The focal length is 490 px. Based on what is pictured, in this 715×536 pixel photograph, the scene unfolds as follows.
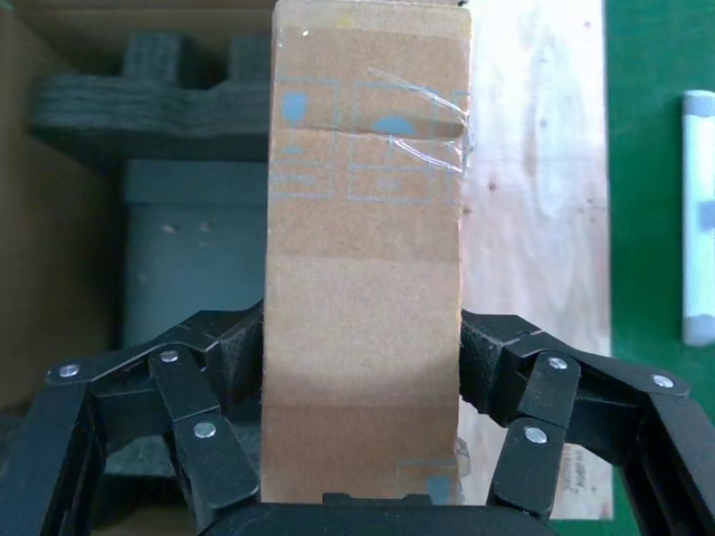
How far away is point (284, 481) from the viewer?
12.0 cm

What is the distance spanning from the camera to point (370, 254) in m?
0.12

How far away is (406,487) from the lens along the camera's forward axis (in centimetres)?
12.3

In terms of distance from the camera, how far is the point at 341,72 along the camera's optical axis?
123 millimetres

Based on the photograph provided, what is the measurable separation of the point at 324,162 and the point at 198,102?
0.699 feet

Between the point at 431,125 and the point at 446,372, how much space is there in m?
0.06

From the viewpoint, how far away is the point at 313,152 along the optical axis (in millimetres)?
122

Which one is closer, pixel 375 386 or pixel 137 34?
pixel 375 386

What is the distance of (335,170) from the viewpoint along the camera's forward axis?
0.12m

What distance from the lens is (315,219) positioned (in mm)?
122

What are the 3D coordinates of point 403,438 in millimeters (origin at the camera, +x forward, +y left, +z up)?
(123, -11, -43)

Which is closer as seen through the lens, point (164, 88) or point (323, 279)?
point (323, 279)

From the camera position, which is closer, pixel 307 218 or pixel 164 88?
pixel 307 218

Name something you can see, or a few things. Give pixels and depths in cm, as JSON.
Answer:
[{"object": "box", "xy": [364, 256], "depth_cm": 12.3}]

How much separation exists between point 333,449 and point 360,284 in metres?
0.04

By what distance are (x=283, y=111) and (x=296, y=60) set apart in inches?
0.52

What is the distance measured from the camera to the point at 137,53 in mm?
298

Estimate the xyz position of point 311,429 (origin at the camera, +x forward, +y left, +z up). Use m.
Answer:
(0.121, 0.012, -0.040)
